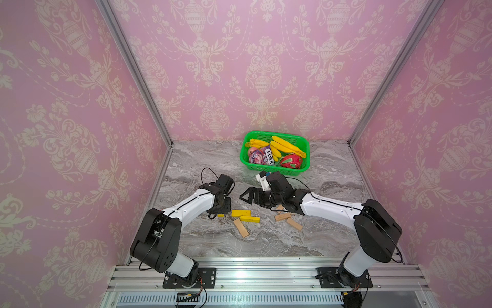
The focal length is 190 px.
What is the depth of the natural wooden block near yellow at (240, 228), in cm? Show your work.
Real size ≈ 9.0 cm
Edge pixels: (235, 219), (246, 236)
Size in the image = √((246 - 235)² + (236 - 219)²) = 20 px
Distance from the camera = focal length · real size / size in the image = 190 · 9.0 / 20 = 85.5 cm
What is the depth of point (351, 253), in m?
0.608
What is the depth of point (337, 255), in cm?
80.9
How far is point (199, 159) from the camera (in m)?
1.146
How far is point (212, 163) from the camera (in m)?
1.123
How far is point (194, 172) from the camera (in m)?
1.083
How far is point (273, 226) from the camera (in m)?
0.890
